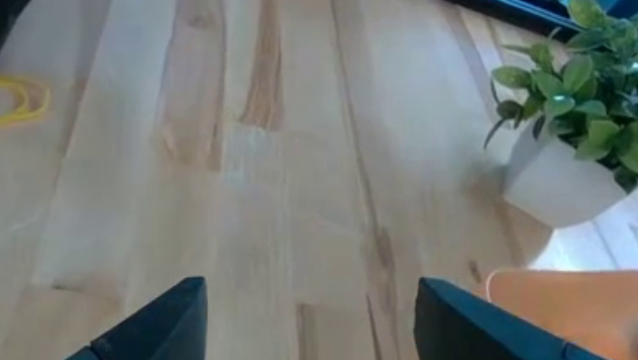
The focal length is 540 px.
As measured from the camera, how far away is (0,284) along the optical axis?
22.1 cm

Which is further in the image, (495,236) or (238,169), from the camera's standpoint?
(495,236)

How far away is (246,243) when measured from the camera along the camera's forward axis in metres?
0.29

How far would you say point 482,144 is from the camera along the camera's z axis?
0.46 meters

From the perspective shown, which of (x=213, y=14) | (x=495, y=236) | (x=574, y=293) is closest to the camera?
(x=574, y=293)

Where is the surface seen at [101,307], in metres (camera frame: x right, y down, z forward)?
(-0.099, 0.058, 0.234)

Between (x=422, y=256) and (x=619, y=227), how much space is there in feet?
0.70

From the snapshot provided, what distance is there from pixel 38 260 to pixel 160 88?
0.482ft

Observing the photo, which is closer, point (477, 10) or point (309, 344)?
point (309, 344)

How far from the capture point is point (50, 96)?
301 millimetres

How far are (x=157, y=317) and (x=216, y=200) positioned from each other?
0.737 feet

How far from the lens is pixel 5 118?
27.8 cm

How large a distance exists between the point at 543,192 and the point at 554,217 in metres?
0.03

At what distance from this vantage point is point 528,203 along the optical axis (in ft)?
1.35

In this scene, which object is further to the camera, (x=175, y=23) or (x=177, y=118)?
(x=175, y=23)

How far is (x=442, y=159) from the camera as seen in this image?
0.42 m

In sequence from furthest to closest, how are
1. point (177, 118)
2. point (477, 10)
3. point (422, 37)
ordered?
1. point (477, 10)
2. point (422, 37)
3. point (177, 118)

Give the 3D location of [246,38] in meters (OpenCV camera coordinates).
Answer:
(-0.057, -0.109, 0.420)

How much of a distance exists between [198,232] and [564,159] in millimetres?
246

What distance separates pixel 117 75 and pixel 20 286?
159mm

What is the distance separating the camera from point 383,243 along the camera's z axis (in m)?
0.34

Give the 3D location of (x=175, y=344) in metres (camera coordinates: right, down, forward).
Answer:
(-0.021, 0.024, 0.076)

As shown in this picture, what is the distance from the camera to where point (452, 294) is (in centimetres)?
9.8
